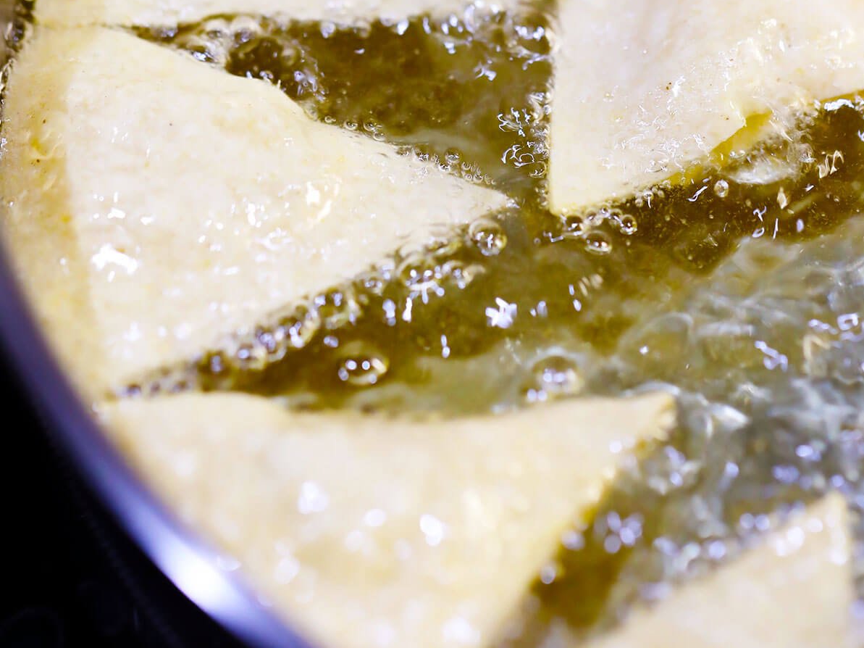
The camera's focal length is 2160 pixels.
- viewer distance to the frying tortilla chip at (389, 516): 28.7 centimeters.
